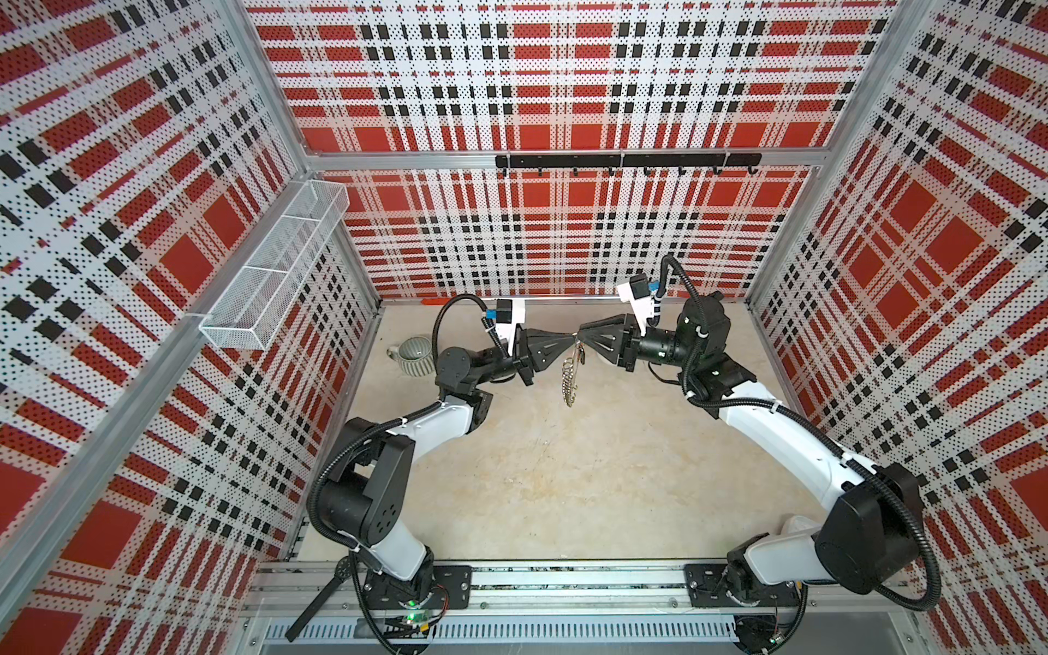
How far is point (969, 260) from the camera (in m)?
0.64
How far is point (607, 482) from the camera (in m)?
0.89
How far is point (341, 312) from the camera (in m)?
1.12
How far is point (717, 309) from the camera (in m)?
0.58
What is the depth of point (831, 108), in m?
0.86
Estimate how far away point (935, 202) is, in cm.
68.7
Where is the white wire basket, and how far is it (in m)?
(318, 210), 0.919 m
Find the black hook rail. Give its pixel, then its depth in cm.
(575, 163), 91.0 cm
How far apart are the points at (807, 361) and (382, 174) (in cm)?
116.5
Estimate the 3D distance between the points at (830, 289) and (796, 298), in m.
0.13
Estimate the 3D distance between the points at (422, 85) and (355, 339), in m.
0.71
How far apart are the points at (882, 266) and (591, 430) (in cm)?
69.2
